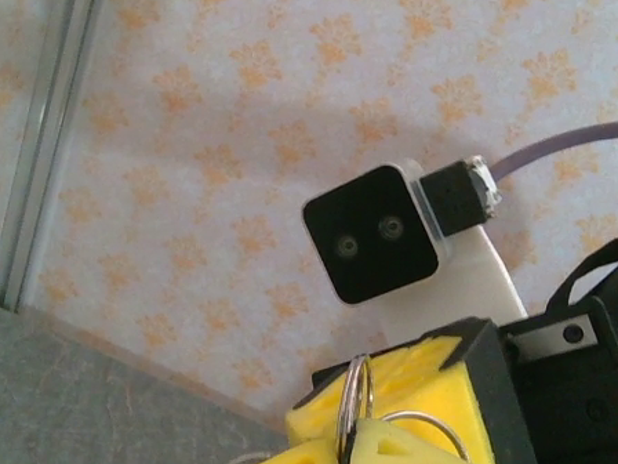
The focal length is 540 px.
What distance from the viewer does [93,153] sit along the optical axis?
2.209 ft

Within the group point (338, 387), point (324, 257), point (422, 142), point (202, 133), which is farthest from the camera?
point (202, 133)

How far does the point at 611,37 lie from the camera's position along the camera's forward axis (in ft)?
1.752

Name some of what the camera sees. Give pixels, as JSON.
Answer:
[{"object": "keyring", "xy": [352, 402]}]

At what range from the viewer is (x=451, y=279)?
7.64 inches

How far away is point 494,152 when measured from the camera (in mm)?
591

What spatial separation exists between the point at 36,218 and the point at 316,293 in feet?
1.187

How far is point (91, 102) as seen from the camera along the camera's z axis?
65.3 centimetres

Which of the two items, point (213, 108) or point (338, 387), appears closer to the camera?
point (338, 387)

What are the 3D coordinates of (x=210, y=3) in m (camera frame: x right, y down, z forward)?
(-0.105, -0.244, 0.594)

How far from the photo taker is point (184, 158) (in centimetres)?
65.6

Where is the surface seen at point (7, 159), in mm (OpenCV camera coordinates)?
(-345, -83, 641)

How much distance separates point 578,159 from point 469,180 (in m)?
0.465

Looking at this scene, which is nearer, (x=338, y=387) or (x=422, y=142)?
(x=338, y=387)

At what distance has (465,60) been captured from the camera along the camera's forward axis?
56.6 centimetres

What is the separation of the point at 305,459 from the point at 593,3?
591 millimetres

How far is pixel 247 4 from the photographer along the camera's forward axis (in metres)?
0.588

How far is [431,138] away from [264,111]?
190mm
